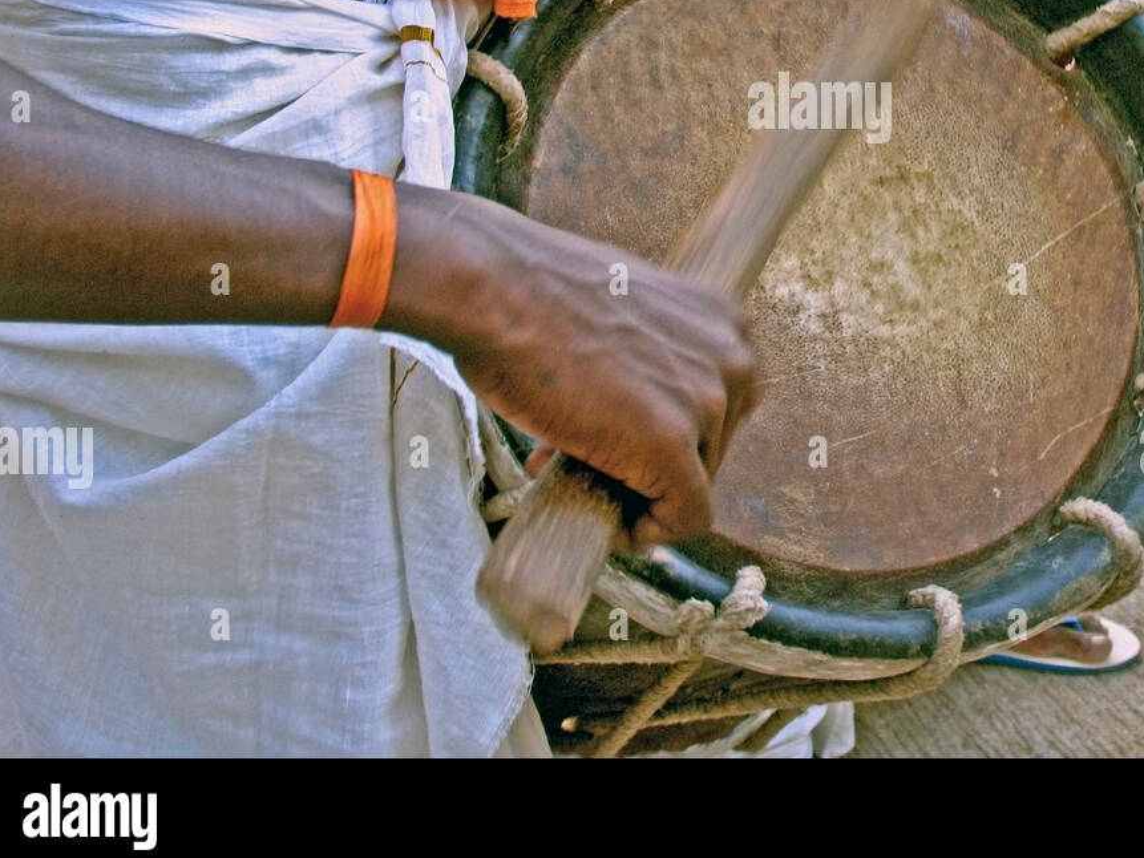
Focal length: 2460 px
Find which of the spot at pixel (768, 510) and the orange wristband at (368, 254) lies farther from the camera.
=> the spot at pixel (768, 510)
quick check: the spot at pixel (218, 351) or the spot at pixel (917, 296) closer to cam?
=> the spot at pixel (218, 351)
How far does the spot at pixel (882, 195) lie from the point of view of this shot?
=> approx. 1.45 metres
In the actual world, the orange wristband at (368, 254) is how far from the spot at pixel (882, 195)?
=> approx. 0.39 metres
